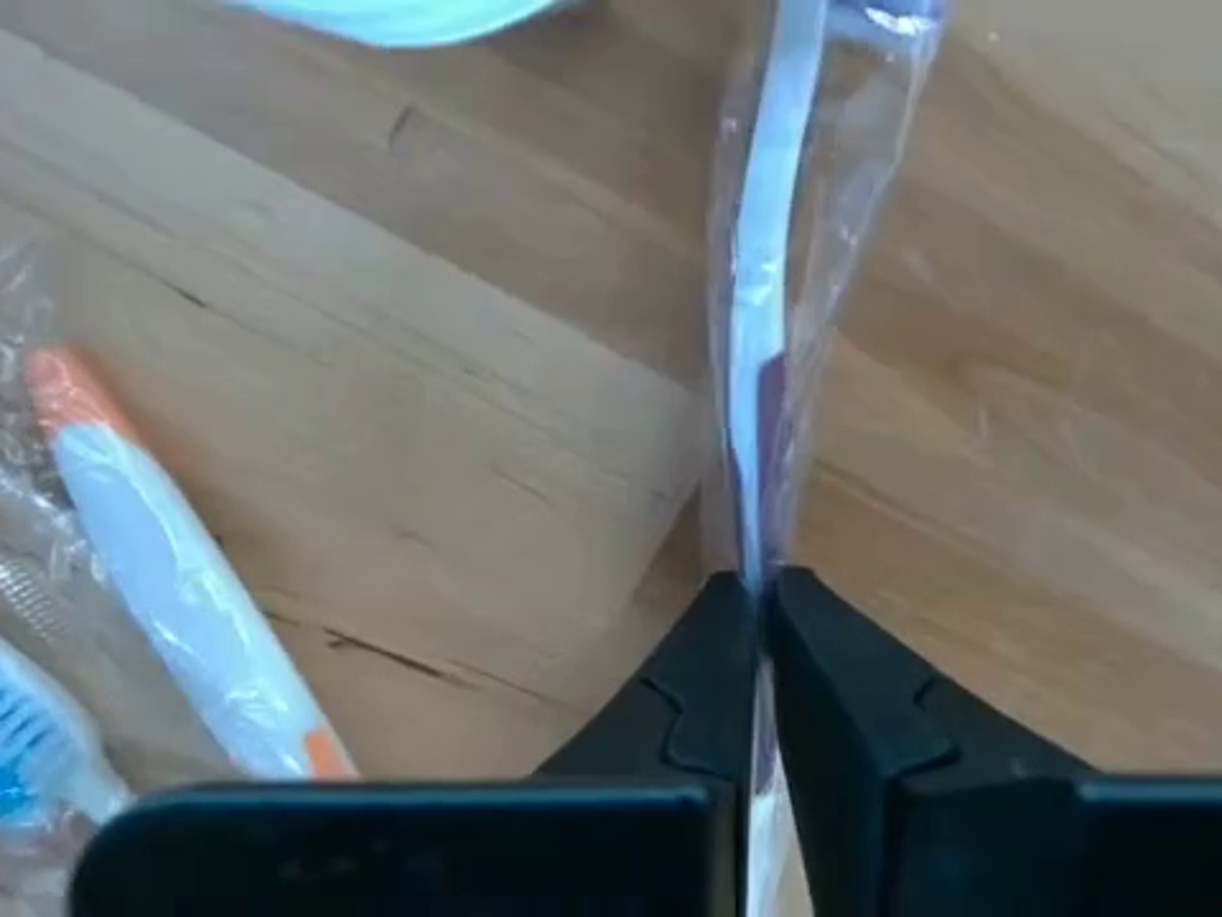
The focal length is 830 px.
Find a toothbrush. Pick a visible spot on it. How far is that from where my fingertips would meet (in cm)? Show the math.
Where the fingertips would meet: pixel (772, 599), depth ≈ 10.9 cm
Toothbrush: pixel (192, 607), depth ≈ 11.4 cm
Forward = object depth - fingertip depth = 11.4 - 10.9 = 0.5 cm
Right of the fingertips ≈ -8.0 cm
Down from the fingertips ≈ 0.2 cm
Straight-line distance = √(forward² + right² + down²) = √(0.5² + (-8.0)² + 0.2²) = 8.0 cm
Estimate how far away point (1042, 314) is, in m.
0.108
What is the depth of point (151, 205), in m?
0.104
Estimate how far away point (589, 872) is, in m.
0.036
